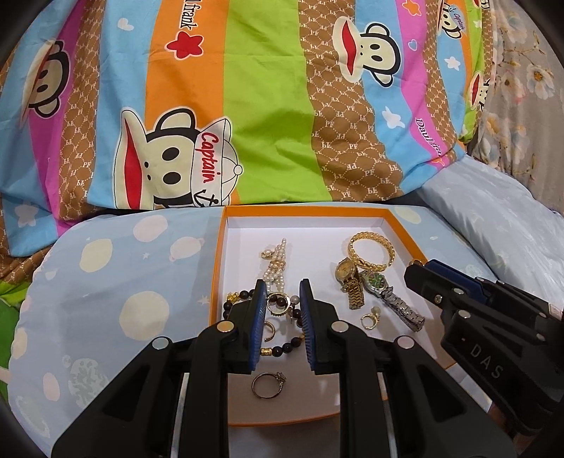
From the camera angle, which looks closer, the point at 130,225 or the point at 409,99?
the point at 130,225

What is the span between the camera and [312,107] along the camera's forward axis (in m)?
0.329

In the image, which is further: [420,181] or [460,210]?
[420,181]

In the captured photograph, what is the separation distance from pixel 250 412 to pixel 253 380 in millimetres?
25

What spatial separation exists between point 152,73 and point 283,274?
35.9 centimetres

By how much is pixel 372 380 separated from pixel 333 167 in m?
0.337

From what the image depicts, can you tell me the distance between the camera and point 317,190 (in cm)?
35.8

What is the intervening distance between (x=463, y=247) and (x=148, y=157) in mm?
507

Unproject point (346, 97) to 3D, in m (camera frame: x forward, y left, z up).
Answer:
(0.354, -0.126, 0.256)

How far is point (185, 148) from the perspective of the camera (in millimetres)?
293

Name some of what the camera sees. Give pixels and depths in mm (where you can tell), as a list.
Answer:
- green dial (376, 282): 197 mm
- open gold cuff bangle (370, 250)
- pearl bracelet (277, 262)
- pale blue pillow (140, 267): 189 mm
- gold watch (348, 282): 194 mm
- bright striped quilt (267, 105): 311 mm

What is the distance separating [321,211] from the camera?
0.254 m

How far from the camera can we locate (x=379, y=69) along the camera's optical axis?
36.7cm

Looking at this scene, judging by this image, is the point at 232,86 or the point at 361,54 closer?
the point at 232,86

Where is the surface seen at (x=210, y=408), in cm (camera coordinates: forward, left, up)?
(4.0, 1.9, -4.7)

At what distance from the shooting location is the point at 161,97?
25.4 centimetres

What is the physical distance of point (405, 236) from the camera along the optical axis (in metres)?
0.228

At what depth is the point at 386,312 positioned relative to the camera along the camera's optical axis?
177 millimetres
